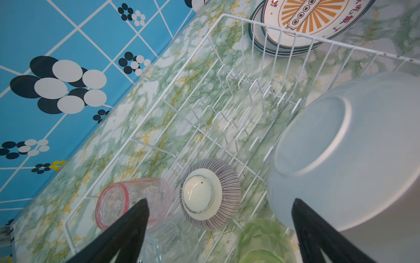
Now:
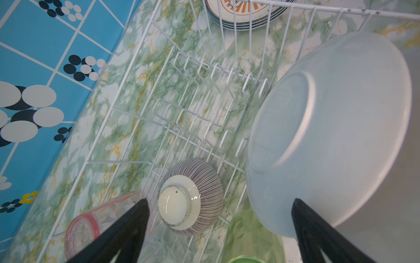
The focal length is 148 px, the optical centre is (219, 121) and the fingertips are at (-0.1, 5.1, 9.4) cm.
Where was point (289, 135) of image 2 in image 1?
[319, 149]
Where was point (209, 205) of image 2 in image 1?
[228, 202]
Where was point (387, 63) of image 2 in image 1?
out of view
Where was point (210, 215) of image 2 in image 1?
[227, 213]
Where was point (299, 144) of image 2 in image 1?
[327, 159]
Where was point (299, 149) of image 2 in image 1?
[326, 163]
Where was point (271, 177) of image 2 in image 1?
[294, 183]
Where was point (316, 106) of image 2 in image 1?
[349, 128]
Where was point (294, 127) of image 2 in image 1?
[326, 142]
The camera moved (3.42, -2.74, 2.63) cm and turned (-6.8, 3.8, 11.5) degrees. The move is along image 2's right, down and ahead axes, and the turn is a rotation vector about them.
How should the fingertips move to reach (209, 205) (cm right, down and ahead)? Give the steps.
Match in image 1: (228, 202)
Lens distortion: small
Without the rotation = (228, 202) rotated by (6.8, -3.8, -11.5) degrees = (231, 178)
Parallax in y = 178 - 205 = -27 px
Pixels from centre = 178 - 121 = 57 px
Depth = (focal length × move down - pixels from centre × move ahead) / parallax = (148 × (-2.74) - 57 × 2.63) / (-27) = (-405.52 - 149.91) / (-27) = -555.43 / (-27) = 20.6 cm
Right of the camera ≈ -1.4 cm
Down from the camera ≈ 10.9 cm
From the fingertips = (right, down, depth) - fingertips = (-1.4, 10.9, 20.6) - (-0.1, 5.1, 9.4) = (-1.3, 5.8, 11.2) cm
Would closing now pinch that exact spot? no
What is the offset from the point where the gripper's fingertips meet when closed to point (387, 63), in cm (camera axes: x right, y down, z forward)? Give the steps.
Match in image 1: out of view, so can't triangulate
Estimated depth ≈ 8.9 cm
Right of the camera ≈ 10.2 cm
Down from the camera ≈ -3.3 cm
From the fingertips = (right, down, depth) - fingertips = (10.2, -3.3, 8.9) - (-0.1, 5.1, 9.4) = (10.3, -8.4, -0.5) cm
Would closing now pinch that exact spot? no
